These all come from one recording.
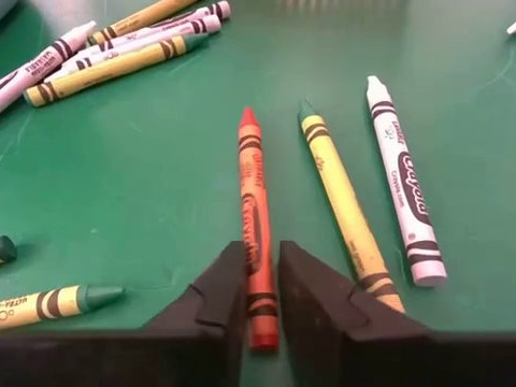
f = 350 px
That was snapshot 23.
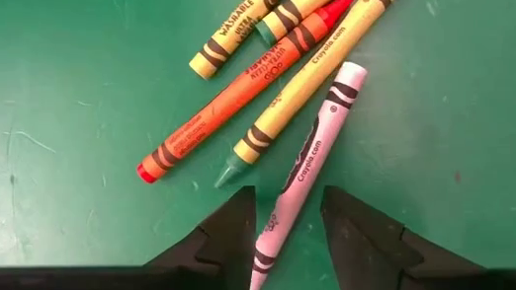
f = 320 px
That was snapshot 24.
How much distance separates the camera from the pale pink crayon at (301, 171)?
0.102 metres
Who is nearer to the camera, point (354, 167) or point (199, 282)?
point (199, 282)
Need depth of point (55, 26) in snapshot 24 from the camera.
0.120 metres
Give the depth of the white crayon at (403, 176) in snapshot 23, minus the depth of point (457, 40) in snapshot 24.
0.023 metres
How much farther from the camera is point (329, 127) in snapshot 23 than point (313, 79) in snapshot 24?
0.043 metres
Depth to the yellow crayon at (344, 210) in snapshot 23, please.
0.115 metres
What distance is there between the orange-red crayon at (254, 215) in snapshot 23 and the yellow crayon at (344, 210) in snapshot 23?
0.029 metres
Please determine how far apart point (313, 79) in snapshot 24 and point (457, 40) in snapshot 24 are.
0.046 metres
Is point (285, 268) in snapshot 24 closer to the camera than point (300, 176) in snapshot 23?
yes
